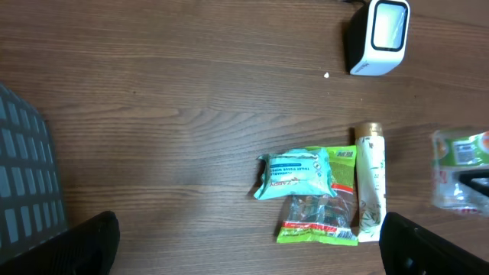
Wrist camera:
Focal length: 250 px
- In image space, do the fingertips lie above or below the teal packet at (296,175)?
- The fingertips appear below the teal packet at (296,175) in the photo.
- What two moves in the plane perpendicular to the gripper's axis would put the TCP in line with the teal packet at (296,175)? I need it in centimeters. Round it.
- The alignment correction needed for the teal packet at (296,175) in the gripper's own frame is 8 centimeters to the right and 15 centimeters down.
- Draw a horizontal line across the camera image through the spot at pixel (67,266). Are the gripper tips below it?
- No.
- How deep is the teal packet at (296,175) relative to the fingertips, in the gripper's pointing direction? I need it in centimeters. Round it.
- I'd say 25 centimeters.
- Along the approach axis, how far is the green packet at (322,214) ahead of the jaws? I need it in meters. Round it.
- I'd say 0.24 meters.
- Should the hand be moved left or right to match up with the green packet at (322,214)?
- Going by the photo, right.
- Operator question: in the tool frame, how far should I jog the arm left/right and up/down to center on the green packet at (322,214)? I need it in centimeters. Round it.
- The alignment correction needed for the green packet at (322,214) in the tool frame is 13 centimeters to the right and 22 centimeters down.
